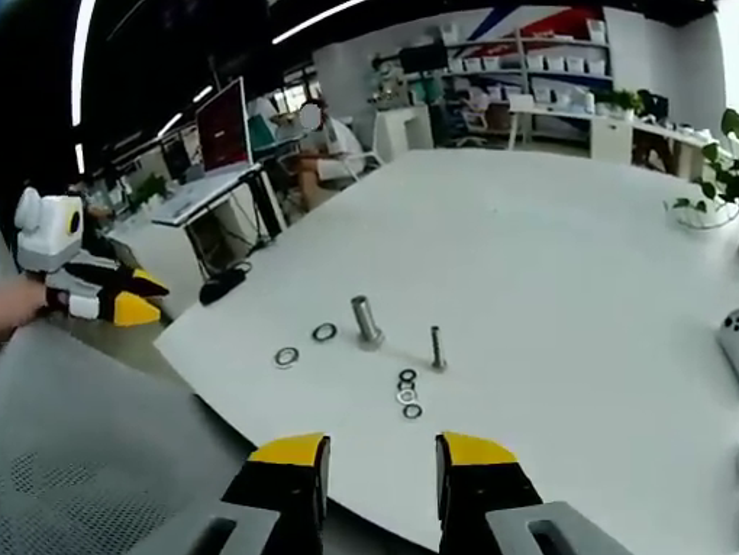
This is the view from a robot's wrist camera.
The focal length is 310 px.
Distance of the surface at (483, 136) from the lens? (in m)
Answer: 3.991 m
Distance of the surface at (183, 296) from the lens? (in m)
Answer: 2.074 m
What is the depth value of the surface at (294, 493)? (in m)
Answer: 0.065 m
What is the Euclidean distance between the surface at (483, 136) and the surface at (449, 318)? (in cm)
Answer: 448.8 cm
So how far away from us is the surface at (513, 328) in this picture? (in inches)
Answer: 13.3 in
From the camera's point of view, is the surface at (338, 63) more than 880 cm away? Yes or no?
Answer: no
